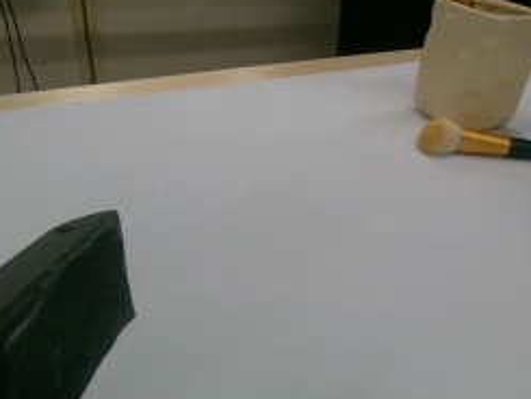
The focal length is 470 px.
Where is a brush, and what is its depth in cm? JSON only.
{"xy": [443, 137], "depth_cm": 38.8}
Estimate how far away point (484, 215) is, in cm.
32.5
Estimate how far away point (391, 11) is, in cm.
129.3
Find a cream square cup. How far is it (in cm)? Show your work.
Position in the image: (482, 44)
Opposite edges: (423, 48), (528, 75)
Span in the image = sqrt((528 - 423)^2 + (75 - 48)^2) = 108 px
Real span: about 9.6 cm
Depth = focal length * real span / span in the image = 470 * 9.6 / 108 = 41.8 cm
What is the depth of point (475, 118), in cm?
42.5
